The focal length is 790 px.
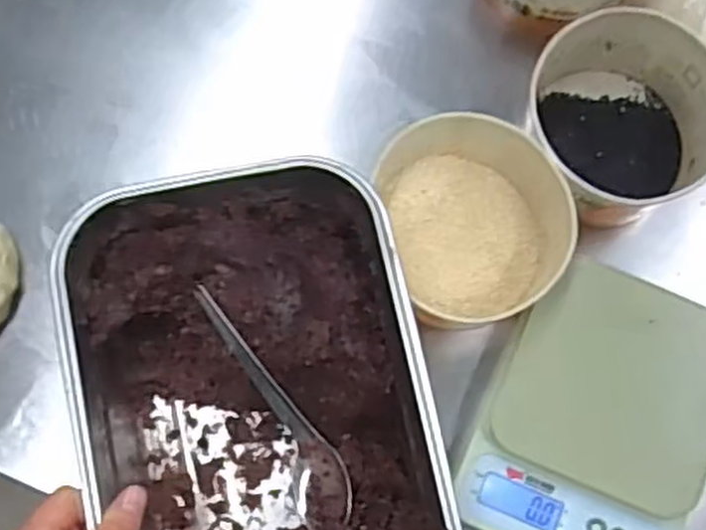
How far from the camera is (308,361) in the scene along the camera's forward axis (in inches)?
20.57

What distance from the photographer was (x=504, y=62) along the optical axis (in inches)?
25.07

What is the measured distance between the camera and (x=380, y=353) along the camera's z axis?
510mm

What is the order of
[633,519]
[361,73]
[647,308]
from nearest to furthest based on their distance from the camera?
[633,519] < [647,308] < [361,73]

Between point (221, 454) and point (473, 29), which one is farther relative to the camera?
point (473, 29)

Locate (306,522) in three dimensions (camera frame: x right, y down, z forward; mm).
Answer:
(-30, 168, 496)

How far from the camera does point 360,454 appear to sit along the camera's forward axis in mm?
504

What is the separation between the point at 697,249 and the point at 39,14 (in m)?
0.508

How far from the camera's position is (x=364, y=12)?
2.133 ft

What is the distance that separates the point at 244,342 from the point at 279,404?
0.048 meters

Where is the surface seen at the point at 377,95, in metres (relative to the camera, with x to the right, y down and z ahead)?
(0.018, -0.127, 0.634)

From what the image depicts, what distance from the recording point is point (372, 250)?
0.512 metres

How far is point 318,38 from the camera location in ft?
2.107

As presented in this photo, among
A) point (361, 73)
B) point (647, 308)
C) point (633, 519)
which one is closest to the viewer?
point (633, 519)

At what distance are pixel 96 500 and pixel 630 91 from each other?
18.65 inches

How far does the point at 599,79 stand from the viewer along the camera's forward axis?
0.603 metres

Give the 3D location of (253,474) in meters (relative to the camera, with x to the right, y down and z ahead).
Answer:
(-0.066, 0.139, 0.508)

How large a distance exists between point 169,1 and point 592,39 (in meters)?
0.314

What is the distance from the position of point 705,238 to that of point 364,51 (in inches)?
11.46

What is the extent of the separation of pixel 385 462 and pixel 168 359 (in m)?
0.159

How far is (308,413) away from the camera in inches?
20.36

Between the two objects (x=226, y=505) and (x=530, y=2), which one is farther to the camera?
(x=530, y=2)

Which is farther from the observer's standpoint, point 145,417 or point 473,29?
point 473,29
